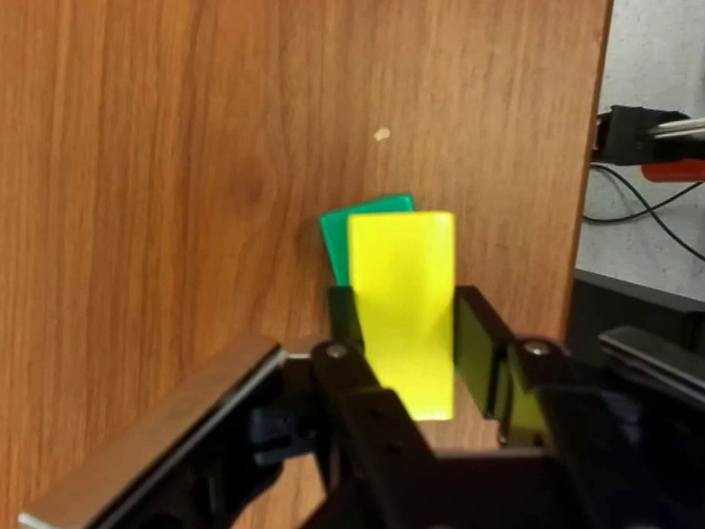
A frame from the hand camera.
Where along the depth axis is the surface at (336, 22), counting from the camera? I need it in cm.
19.5 centimetres
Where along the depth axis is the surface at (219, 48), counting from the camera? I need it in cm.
19.3 centimetres
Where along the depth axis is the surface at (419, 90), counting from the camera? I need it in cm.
20.0 centimetres
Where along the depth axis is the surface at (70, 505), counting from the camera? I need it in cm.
8.0 centimetres
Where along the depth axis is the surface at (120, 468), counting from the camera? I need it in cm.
8.8 centimetres
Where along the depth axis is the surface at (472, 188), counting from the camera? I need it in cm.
20.5 centimetres
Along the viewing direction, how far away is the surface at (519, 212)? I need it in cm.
20.7 centimetres
